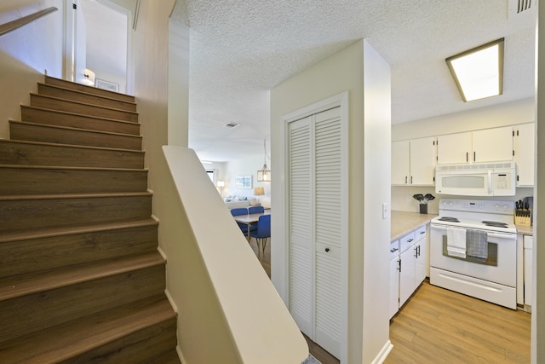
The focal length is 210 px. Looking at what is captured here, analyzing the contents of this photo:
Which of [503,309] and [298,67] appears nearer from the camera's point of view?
[298,67]

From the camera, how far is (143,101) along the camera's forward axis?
81.0 inches

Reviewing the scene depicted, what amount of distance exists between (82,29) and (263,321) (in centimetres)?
509

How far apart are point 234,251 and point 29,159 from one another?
172cm

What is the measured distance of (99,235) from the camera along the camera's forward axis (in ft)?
3.91

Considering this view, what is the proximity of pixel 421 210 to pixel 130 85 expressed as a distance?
5011 millimetres

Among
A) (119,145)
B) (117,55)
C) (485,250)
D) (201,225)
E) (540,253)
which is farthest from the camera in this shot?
(117,55)

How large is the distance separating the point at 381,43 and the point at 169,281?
2060 mm

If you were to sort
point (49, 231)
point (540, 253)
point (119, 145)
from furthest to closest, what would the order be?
point (119, 145), point (49, 231), point (540, 253)

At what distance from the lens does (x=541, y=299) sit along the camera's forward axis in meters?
0.48

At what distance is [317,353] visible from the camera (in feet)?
5.64

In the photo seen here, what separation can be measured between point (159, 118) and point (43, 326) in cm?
124

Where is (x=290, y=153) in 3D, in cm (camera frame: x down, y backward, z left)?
(-28, -202, -18)

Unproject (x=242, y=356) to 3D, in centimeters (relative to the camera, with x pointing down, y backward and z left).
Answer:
(41, -49, 7)

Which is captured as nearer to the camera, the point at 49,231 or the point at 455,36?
the point at 49,231

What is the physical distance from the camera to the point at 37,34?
200 centimetres

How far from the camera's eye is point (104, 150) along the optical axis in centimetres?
165

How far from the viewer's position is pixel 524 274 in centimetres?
218

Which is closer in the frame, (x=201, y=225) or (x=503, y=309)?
(x=201, y=225)

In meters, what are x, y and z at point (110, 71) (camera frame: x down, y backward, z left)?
(-2.49, -4.62, 3.65)

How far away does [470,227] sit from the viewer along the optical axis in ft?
8.07

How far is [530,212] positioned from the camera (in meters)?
2.51

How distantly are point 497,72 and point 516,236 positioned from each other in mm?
1710
